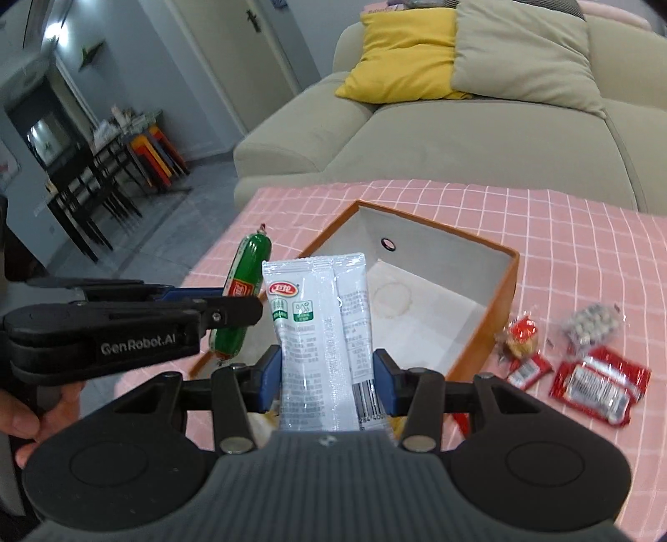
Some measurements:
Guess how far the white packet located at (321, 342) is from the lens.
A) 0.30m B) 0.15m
B
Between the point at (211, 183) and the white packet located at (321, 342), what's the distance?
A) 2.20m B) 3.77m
A
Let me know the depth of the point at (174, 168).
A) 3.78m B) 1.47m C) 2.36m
C
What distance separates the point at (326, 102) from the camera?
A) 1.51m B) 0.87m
B
